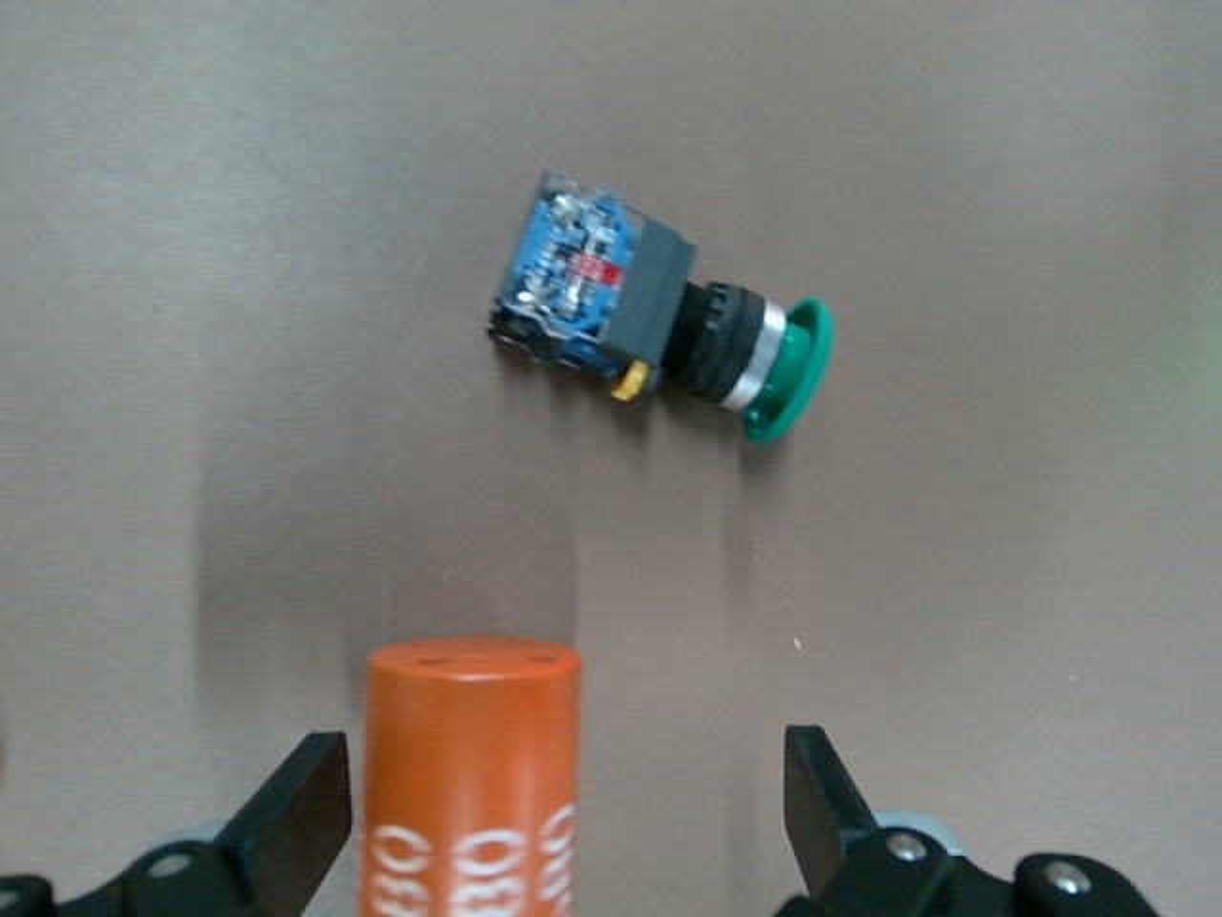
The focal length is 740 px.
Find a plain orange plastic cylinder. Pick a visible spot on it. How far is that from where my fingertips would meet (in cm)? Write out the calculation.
Where the fingertips would meet: at (570, 746), depth ≈ 16.4 cm
Plain orange plastic cylinder: at (472, 715), depth ≈ 12.8 cm
Forward = object depth − fingertip depth = 12.8 − 16.4 = -3.6 cm
Right of the fingertips ≈ -1.5 cm
Down from the fingertips ≈ -1.9 cm
Total distance = √(forward² + right² + down²) = √((-3.6)² + (-1.5)² + (-1.9)²) = 4.3 cm
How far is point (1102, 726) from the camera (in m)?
0.234
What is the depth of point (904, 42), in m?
0.231
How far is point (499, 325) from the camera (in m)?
0.178
